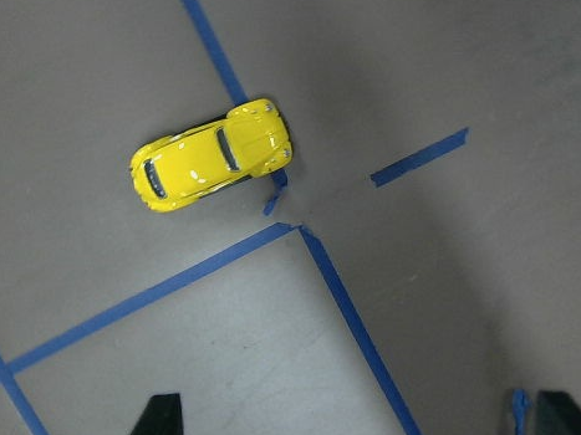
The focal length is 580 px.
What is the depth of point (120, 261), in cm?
40.5
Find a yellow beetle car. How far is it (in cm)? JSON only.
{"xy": [187, 165], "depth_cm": 36.1}
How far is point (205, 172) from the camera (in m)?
0.362
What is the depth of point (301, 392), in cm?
41.7
